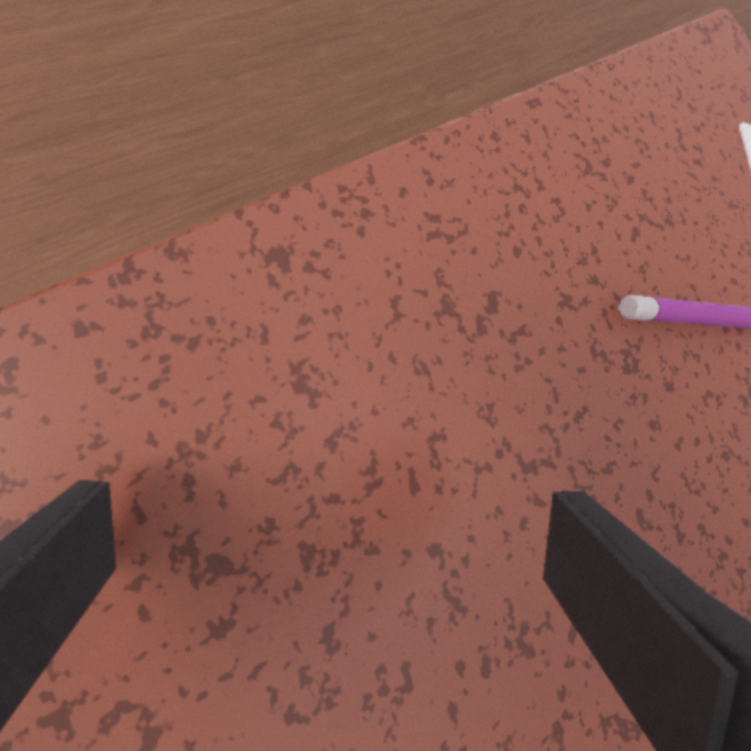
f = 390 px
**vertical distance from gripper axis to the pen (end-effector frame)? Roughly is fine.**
Move 36 millimetres up.

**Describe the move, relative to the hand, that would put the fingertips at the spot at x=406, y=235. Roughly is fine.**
About 25 millimetres right, 64 millimetres up and 59 millimetres forward.

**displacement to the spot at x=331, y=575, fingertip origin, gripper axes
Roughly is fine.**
Shift 0 millimetres right, 23 millimetres down and 14 millimetres forward.

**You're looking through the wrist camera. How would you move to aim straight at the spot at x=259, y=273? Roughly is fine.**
The move is 21 millimetres left and 52 millimetres up.

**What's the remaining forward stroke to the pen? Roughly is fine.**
73 millimetres.

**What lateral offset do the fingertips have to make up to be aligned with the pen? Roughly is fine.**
Around 138 millimetres right.

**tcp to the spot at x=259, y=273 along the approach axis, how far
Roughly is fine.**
Something like 39 millimetres.

